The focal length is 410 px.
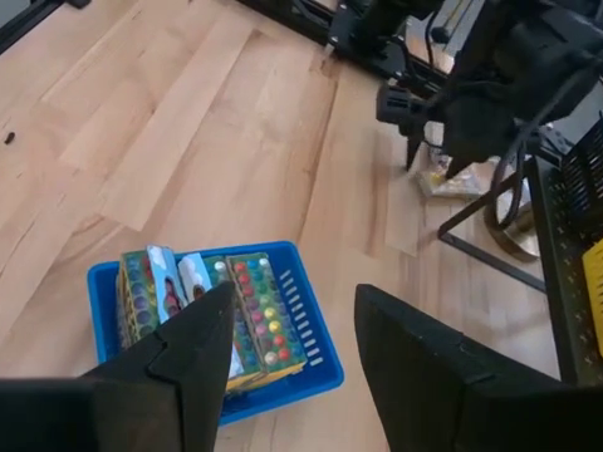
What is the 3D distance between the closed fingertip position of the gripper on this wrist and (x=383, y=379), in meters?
0.03

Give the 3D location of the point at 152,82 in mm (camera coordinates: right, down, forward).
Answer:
(-161, -156, 427)

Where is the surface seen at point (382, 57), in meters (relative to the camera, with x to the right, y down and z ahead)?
(0.120, -0.254, 0.624)

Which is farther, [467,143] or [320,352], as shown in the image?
[467,143]

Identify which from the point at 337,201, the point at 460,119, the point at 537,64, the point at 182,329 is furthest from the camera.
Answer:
the point at 337,201

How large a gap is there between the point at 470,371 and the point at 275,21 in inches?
24.52

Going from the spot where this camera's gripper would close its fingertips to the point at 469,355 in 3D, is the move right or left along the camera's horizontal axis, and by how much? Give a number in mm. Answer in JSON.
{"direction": "right", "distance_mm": 27}

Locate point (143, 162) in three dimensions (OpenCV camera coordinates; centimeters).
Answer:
(-14.8, -6.0, 37.0)

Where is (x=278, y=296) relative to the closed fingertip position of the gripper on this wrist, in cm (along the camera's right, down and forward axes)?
(-1.5, 2.3, 13.4)

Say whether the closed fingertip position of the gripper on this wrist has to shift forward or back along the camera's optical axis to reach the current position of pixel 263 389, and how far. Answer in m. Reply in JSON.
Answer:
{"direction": "forward", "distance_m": 0.164}

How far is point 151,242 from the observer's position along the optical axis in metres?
0.33

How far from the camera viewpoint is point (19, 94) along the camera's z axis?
1.142ft

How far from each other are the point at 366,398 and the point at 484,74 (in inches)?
12.13

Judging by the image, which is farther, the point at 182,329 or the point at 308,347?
the point at 308,347

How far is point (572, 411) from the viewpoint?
4.4 cm

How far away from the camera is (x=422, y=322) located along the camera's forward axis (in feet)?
0.27

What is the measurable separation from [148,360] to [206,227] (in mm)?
309

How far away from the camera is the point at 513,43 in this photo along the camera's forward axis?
35.0cm

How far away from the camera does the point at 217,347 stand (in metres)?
0.08

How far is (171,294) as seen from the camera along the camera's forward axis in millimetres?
211

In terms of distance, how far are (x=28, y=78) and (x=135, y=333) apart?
303 mm

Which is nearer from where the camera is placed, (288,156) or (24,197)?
(24,197)

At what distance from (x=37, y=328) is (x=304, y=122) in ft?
1.19

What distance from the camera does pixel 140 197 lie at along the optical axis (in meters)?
0.35

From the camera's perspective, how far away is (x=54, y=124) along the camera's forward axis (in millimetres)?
348

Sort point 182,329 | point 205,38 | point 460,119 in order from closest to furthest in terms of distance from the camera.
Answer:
1. point 182,329
2. point 460,119
3. point 205,38

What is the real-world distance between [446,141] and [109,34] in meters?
0.38
